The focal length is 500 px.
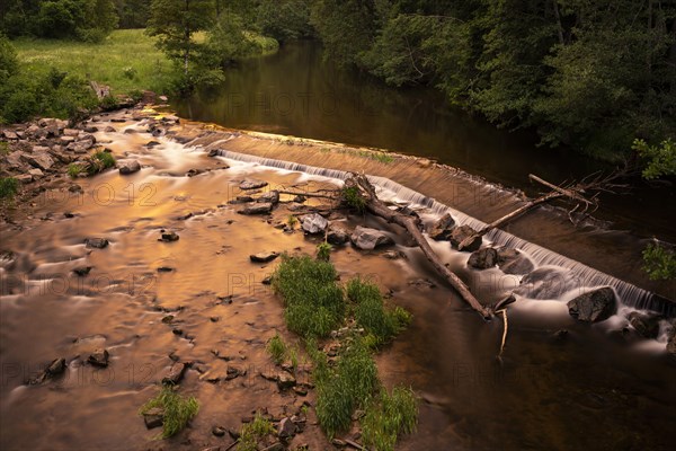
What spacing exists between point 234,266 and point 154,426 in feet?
19.7

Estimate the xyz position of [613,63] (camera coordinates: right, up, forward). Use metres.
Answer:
(10.34, 6.07, 18.64)

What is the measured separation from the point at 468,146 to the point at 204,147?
13.4 m

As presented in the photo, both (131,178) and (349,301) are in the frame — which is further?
(131,178)

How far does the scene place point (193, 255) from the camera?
14664mm

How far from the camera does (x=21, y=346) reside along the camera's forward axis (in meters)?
10.6

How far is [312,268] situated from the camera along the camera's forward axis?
13.0 meters

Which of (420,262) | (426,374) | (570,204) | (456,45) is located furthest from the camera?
(456,45)

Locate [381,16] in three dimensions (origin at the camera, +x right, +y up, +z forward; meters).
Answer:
(4.05, 19.51, 46.38)

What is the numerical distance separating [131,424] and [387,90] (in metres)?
37.7

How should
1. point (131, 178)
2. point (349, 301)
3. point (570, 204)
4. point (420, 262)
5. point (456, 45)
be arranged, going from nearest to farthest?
1. point (349, 301)
2. point (420, 262)
3. point (570, 204)
4. point (131, 178)
5. point (456, 45)

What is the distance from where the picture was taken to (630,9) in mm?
19500

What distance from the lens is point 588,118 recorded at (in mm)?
21641

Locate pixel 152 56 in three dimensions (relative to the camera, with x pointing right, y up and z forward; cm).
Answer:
(-1683, 1529, 4509)

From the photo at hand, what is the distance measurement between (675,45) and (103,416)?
22826 millimetres

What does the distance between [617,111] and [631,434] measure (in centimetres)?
1601

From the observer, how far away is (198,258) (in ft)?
47.5

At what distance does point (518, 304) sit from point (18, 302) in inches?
491

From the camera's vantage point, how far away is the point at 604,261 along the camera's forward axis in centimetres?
1349

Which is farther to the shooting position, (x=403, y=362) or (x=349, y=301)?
(x=349, y=301)

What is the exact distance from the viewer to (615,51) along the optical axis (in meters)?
18.8

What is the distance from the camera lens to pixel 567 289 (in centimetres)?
1295

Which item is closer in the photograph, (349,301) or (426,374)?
(426,374)
